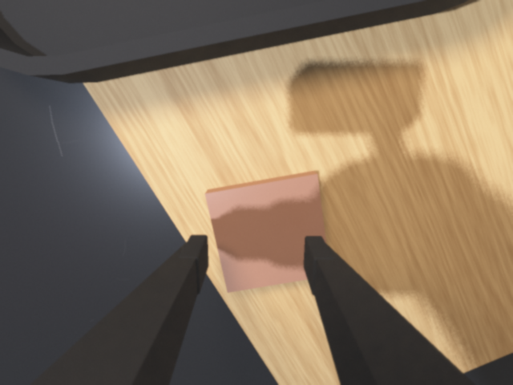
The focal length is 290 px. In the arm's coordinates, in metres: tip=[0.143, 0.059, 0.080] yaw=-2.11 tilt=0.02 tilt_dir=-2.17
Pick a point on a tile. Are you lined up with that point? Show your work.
Tile: at (265, 228)
Spot straight below the gripper: (255, 233)
Offset right in the image: about 0.004 m
Offset up in the image: about 0.003 m
Image right, in the arm's axes = (cos(yaw), sin(yaw)) = (cos(-2.11), sin(-2.11)) = (-0.513, -0.858)
Image up, in the arm's axes = (-sin(yaw), cos(yaw)) = (0.858, -0.513)
Move = offset right * image right + offset up * image up = 0.004 * (-0.513, -0.858) + 0.003 * (0.858, -0.513) = (0.001, -0.005) m
New position = tip + move = (0.143, 0.059) + (0.001, -0.005) = (0.144, 0.054) m
Length of the move = sqrt(0.001^2 + (-0.005)^2) = 0.005 m
Lined up (within 0.02 m)? 0.005 < 0.02, so yes
